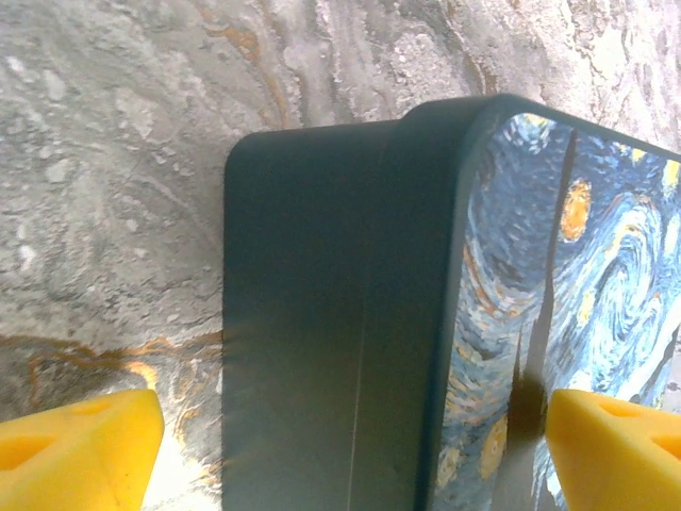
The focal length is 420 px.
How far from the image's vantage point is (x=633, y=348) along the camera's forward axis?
0.424 feet

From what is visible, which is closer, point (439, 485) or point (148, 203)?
point (439, 485)

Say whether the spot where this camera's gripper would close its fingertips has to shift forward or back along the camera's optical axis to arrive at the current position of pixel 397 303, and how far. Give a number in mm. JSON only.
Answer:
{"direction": "back", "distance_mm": 24}

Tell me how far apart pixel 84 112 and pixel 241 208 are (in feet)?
0.127

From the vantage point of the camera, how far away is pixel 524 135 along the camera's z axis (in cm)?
6.8

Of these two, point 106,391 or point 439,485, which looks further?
point 106,391

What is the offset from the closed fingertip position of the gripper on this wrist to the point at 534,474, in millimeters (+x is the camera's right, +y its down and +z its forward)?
(44, 17, 5)

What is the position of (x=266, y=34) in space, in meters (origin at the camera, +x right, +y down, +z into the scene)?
(-0.021, -0.060, 0.112)

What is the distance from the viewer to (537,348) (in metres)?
0.086

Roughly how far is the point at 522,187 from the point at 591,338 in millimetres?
57

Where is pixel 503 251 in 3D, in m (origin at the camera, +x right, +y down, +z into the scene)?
(0.027, -0.001, 0.071)

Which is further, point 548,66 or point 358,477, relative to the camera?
point 548,66

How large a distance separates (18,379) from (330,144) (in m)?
0.083

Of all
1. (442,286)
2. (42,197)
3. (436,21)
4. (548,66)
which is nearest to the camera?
(442,286)

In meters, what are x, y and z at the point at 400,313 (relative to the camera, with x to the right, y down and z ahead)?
(0.009, 0.009, 0.068)

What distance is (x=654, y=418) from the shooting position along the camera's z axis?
74 millimetres

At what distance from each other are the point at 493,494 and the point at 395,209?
63 millimetres

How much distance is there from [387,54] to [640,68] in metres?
0.270

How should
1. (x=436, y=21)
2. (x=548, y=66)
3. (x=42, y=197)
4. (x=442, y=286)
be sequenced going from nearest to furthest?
(x=442, y=286) < (x=42, y=197) < (x=436, y=21) < (x=548, y=66)

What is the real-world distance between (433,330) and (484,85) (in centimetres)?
15.3

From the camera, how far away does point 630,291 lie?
0.116 meters

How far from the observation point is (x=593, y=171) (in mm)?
87

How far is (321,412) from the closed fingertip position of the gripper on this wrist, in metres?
0.010

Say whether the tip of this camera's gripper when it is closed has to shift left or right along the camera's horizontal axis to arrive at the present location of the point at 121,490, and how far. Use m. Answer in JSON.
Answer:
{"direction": "left", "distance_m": 0.044}

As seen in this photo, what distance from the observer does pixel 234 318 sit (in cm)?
11.2

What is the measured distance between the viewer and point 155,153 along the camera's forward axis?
0.099 metres

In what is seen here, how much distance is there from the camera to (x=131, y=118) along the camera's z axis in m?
0.094
